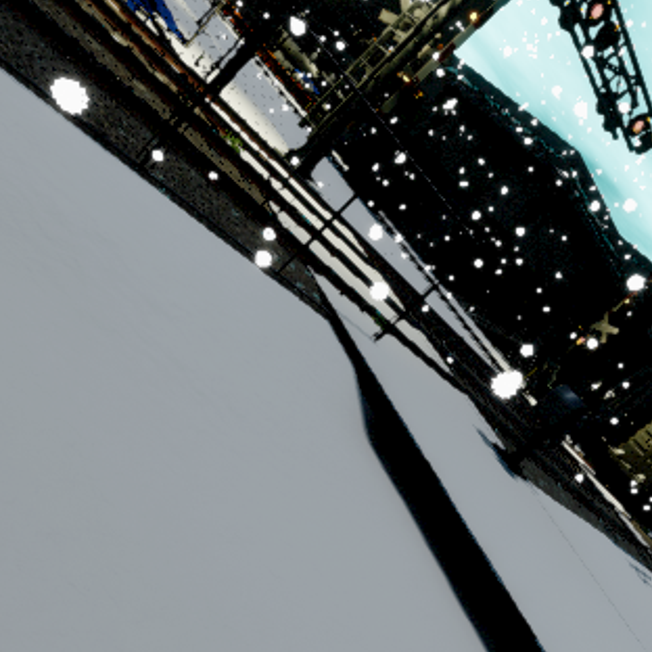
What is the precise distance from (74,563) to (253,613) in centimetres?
113

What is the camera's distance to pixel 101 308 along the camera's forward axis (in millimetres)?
4875

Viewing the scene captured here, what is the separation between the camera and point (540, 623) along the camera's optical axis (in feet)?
19.4

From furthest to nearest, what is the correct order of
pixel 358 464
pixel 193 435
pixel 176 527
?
pixel 358 464
pixel 193 435
pixel 176 527

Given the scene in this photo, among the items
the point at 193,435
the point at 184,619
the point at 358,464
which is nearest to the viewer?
the point at 184,619

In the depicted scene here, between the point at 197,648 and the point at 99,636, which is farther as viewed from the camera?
the point at 197,648

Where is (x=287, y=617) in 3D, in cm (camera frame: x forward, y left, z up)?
(375, 22, -173)

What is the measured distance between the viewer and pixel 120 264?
17.6 ft

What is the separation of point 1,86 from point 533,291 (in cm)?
4444

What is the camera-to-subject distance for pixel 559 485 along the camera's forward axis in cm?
1676

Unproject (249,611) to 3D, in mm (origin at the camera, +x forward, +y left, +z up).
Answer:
(3549, 420, -1598)

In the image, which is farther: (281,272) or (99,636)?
(281,272)

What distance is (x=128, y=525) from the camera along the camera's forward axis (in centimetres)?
333

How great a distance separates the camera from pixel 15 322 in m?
3.99

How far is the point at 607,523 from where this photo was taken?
64.7 feet

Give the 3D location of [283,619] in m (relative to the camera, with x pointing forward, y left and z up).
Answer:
(3.71, 0.25, -1.73)

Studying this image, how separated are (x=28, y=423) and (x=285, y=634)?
178cm

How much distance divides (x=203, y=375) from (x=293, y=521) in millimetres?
1386

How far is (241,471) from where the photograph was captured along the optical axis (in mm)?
4695

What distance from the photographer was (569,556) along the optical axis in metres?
9.70

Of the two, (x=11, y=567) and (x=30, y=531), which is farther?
(x=30, y=531)

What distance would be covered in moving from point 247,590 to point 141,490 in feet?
2.71

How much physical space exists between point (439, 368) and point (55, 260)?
873 cm
